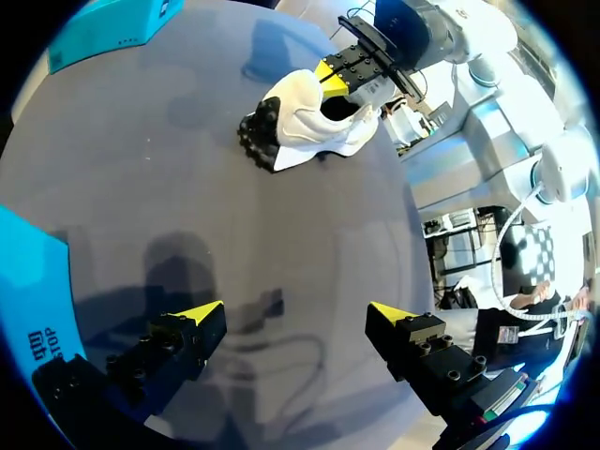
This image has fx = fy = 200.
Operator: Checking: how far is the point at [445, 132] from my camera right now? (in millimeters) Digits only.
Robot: 573
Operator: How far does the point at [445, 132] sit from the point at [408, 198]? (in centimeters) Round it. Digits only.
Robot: 49
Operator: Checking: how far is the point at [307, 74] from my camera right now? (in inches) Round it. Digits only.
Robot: 6
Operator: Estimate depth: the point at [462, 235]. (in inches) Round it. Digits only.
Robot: 75
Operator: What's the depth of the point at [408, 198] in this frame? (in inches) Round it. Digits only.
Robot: 17
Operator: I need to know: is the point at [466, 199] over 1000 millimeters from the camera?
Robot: No
